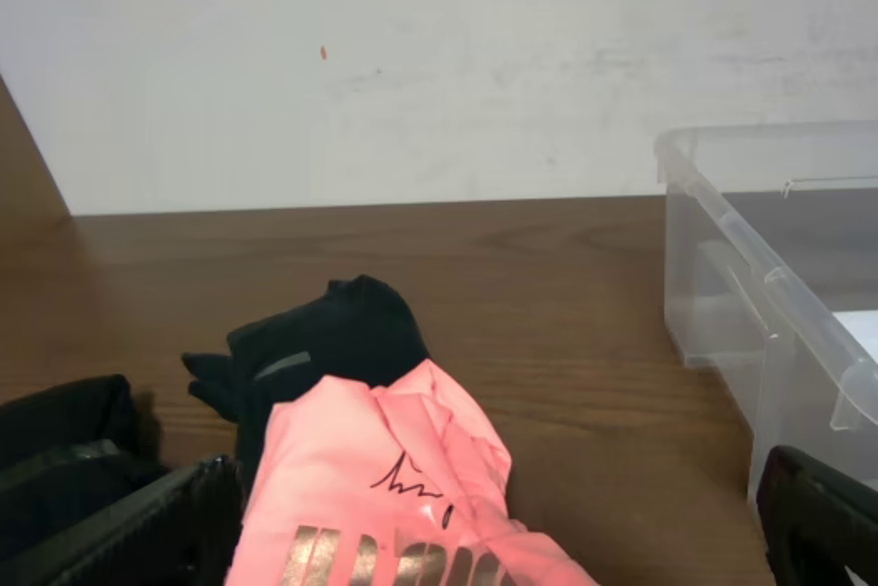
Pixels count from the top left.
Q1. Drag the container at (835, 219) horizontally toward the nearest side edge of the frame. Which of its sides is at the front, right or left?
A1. right

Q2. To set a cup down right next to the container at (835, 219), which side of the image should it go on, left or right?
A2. right

